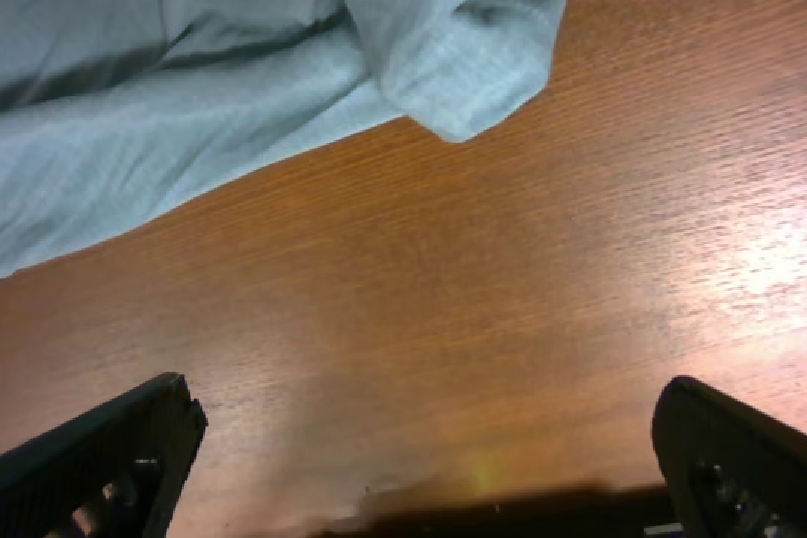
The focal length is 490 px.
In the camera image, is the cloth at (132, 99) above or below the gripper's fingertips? above
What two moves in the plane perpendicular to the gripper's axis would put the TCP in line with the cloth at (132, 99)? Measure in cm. 13.0 centimeters to the left; 5.1 centimeters up
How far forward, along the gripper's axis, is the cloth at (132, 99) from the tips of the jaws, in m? around 0.151 meters
